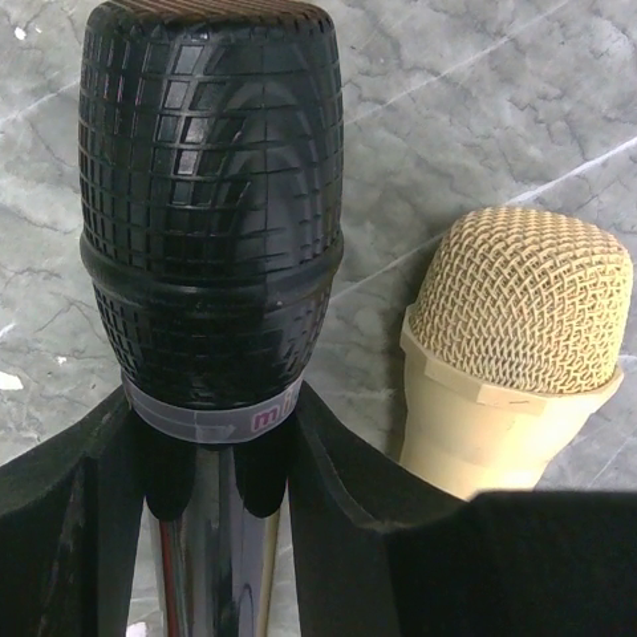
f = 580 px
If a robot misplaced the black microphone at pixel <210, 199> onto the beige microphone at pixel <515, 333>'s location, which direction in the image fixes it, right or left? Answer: left
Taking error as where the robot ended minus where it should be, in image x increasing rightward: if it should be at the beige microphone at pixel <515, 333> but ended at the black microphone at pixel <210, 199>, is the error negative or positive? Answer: negative
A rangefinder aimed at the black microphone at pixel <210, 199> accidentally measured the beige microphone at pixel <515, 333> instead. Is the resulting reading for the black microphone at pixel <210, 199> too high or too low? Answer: too high
